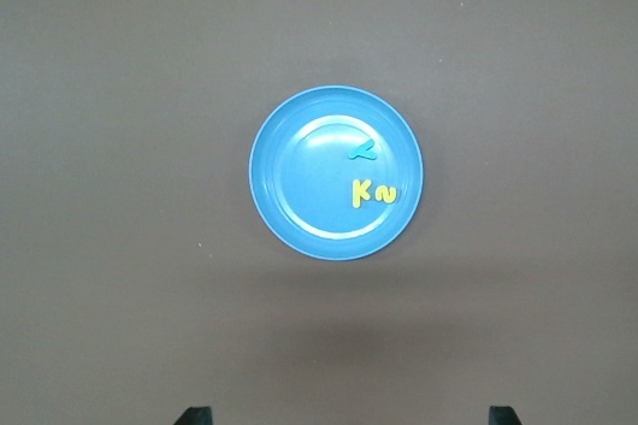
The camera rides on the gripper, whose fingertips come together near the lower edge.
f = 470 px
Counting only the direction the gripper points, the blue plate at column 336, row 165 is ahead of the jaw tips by 15 inches.
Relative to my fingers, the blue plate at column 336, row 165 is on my left.
